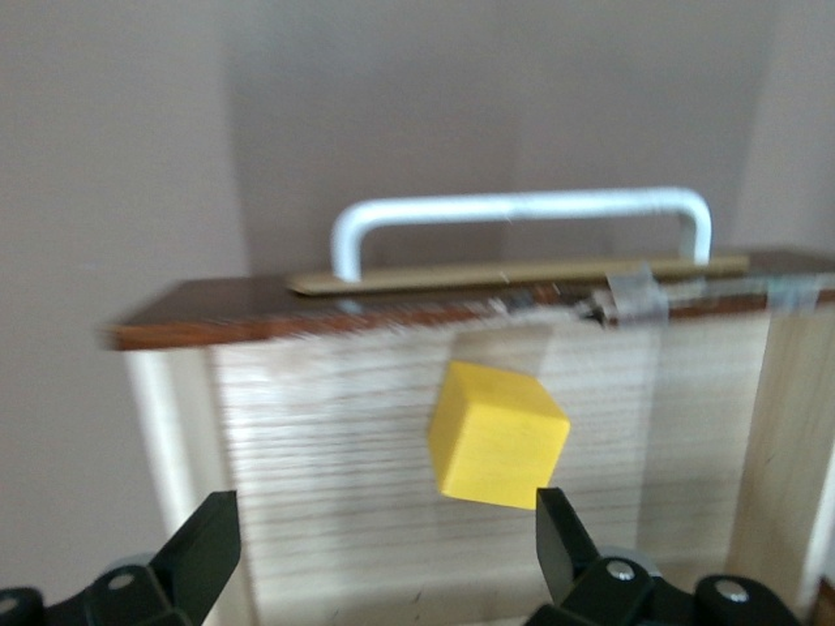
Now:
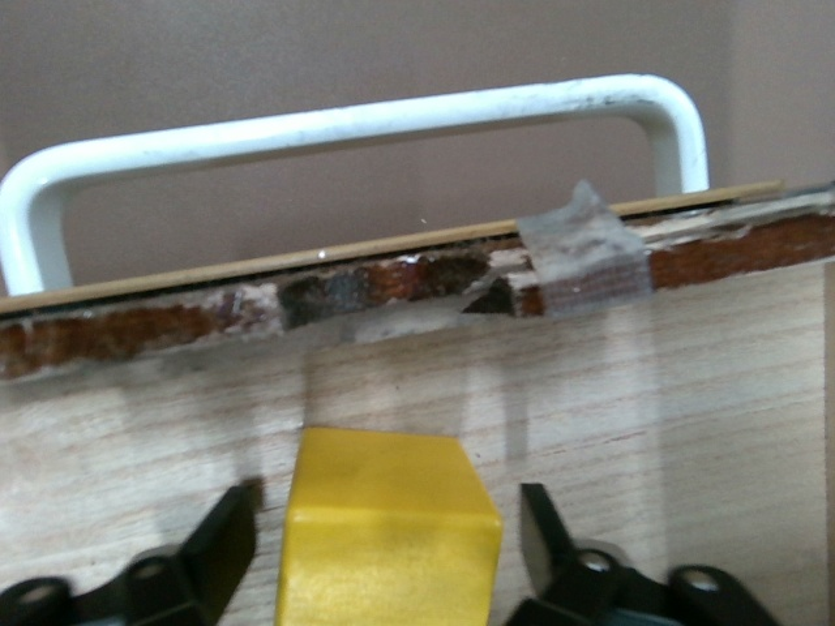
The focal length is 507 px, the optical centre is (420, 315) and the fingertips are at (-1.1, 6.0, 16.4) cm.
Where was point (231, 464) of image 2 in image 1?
[403, 377]
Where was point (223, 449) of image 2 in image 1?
[400, 367]
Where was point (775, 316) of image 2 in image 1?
[738, 326]
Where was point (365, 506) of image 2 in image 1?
[506, 407]
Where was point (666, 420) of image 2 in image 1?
[659, 381]
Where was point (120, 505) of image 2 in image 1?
[338, 392]
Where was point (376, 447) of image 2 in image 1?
[496, 377]
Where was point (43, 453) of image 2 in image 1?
[304, 358]
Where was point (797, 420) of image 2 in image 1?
[740, 390]
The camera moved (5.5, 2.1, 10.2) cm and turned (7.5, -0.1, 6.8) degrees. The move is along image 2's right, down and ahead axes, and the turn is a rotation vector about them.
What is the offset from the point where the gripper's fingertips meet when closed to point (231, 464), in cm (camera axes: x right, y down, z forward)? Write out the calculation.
Match in image 1: (403, 377)
Lens distortion: small
Without the rotation = (403, 377) rotated by (-7.5, 0.1, -6.8) degrees = (415, 447)
Shift in x = 415 - 231 = 184 px
Pixels from centre = 415 - 420 = -5 px
Depth = (focal length * move right - pixels from centre * move ahead) / shift = (507 * 5.5 - (-5) * 10.2) / 184 = (2788.5 - (-51)) / 184 = 2839.5 / 184 = 15.4 cm
Right of the camera = (x - centre x) * depth / focal length = (231 - 420) * 15.4 / 507 = -5.7 cm
Down from the camera = (y - centre y) * depth / focal length = (464 - 315) * 15.4 / 507 = 4.5 cm
Offset = (right, down, depth) - fingertips = (-5.7, 4.5, 15.4) - (-1.1, 6.0, 16.4) = (-4.6, -1.5, -1.0) cm
Between the fingers? maybe
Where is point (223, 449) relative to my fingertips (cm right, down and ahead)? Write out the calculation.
Match in image 1: (400, 367)
Lens distortion: small
Without the rotation = (400, 367) rotated by (-7.5, 0.1, -6.8) degrees = (411, 437)
Shift in x = 411 - 223 = 188 px
Pixels from centre = 411 - 420 = -9 px
Depth = (focal length * move right - pixels from centre * move ahead) / shift = (507 * 5.5 - (-9) * 10.2) / 188 = (2788.5 - (-91.8)) / 188 = 2880.3 / 188 = 15.3 cm
Right of the camera = (x - centre x) * depth / focal length = (223 - 420) * 15.3 / 507 = -5.9 cm
Down from the camera = (y - centre y) * depth / focal length = (449 - 315) * 15.3 / 507 = 4.0 cm
Offset = (right, down, depth) - fingertips = (-5.9, 4.0, 15.3) - (-1.1, 6.0, 16.4) = (-4.8, -2.0, -1.1) cm
Between the fingers? no
